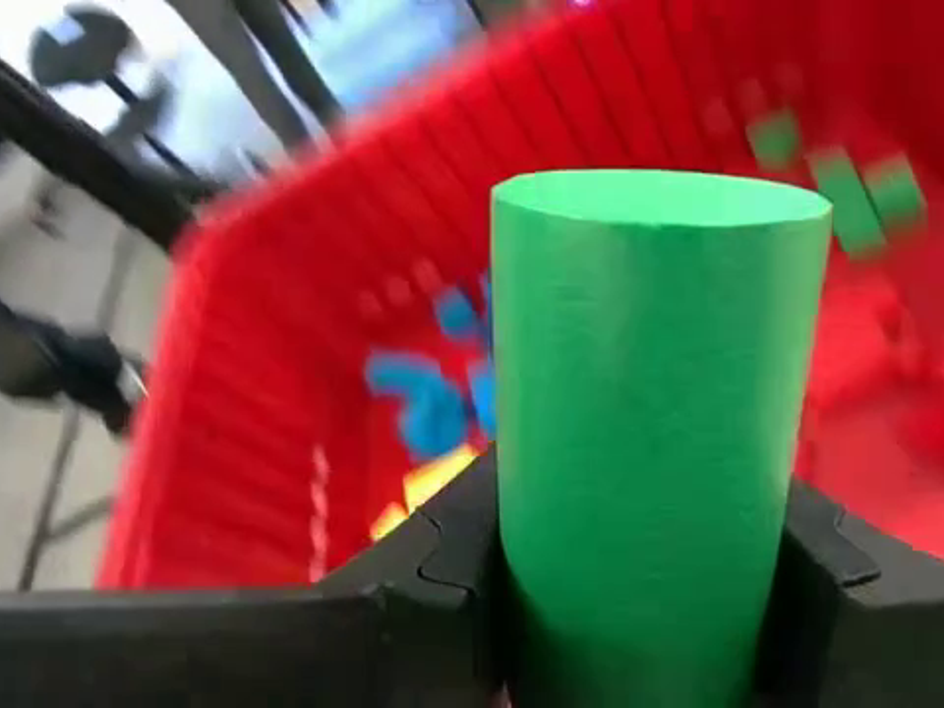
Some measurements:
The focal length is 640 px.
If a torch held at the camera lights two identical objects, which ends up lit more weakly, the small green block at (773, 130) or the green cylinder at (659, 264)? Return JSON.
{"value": "the small green block"}

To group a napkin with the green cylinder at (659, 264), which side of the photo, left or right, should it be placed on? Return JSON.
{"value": "right"}

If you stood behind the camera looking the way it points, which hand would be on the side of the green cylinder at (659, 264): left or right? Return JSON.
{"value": "right"}

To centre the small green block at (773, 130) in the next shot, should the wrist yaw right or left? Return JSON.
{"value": "right"}

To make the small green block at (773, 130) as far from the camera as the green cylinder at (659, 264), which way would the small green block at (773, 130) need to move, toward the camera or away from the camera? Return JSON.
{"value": "toward the camera"}

